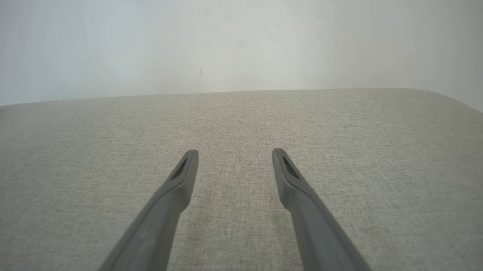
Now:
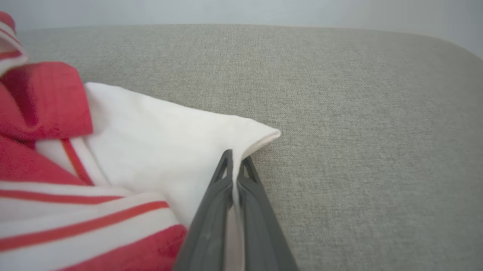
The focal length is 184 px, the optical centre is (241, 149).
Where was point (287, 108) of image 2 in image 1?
[314, 123]
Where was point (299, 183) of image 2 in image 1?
[330, 154]
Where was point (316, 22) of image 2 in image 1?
[320, 89]
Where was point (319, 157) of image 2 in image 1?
[340, 144]
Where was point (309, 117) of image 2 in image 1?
[329, 127]
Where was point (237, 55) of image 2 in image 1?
[275, 101]
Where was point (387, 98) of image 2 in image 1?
[378, 118]
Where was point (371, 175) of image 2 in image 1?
[374, 151]
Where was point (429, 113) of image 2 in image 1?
[408, 124]
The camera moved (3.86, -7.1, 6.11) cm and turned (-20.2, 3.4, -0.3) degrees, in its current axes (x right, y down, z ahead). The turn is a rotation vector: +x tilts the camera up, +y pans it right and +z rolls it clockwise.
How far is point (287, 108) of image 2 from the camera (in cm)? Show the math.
Same point in image 1: (314, 123)
Lens distortion: small
Without the rotation = (314, 123) rotated by (20.2, -3.4, 0.3) degrees = (310, 52)
Shift in y = 52 - 108 = -56 px
Pixels from centre = 52 - 149 = -97 px
Depth = (focal length * move down - pixels from centre * move ahead) / shift = (184 * (-7.1) - (-97) * 6.11) / (-56) = (-1306.4 - (-592.67)) / (-56) = -713.73 / (-56) = 12.7 cm
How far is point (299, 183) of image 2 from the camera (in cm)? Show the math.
Same point in image 1: (330, 154)
Lens distortion: small
Without the rotation = (330, 154) rotated by (20.2, -3.4, 0.3) degrees = (321, 88)
Shift in y = 88 - 183 = -95 px
Pixels from centre = 88 - 149 = -61 px
Depth = (focal length * move down - pixels from centre * move ahead) / shift = (184 * (-7.1) - (-61) * 6.11) / (-95) = (-1306.4 - (-372.71)) / (-95) = -933.69 / (-95) = 9.8 cm
